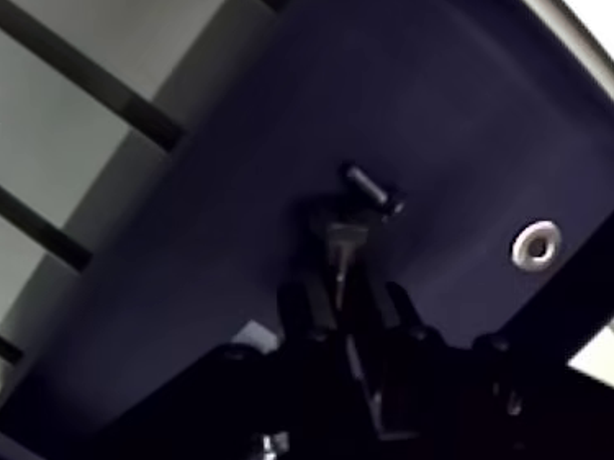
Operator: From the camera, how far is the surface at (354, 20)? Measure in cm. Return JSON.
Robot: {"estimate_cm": 15.5}
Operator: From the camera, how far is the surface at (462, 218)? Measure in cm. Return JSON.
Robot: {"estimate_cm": 18.2}
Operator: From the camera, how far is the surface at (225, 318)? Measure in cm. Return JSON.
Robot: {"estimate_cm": 18.9}
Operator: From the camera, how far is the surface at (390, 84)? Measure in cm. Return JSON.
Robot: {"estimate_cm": 16.3}
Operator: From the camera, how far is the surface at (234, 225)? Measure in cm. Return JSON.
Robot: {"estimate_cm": 17.6}
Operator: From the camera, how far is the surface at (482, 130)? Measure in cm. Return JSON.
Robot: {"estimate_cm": 17.1}
